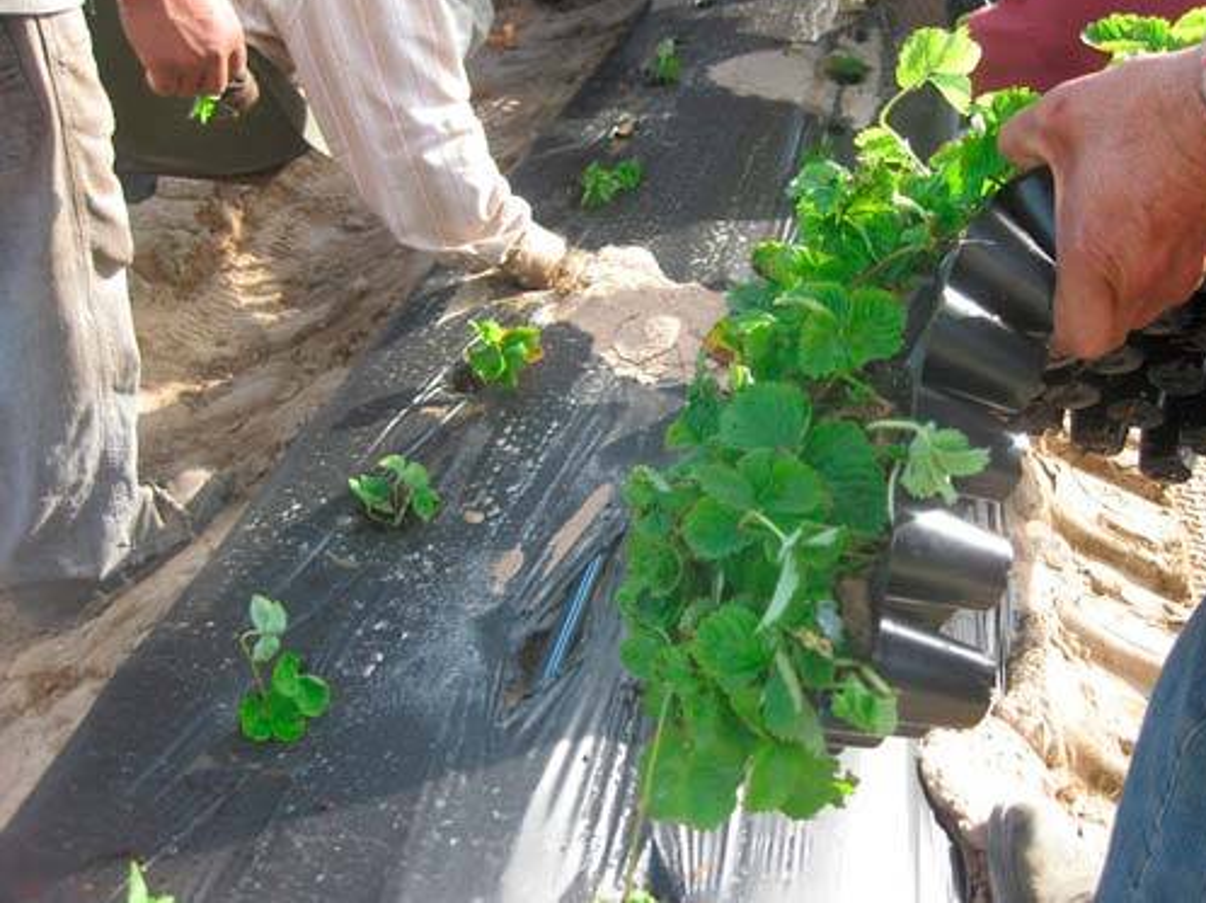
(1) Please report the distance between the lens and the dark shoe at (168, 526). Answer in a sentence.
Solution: The depth is 1.38m.
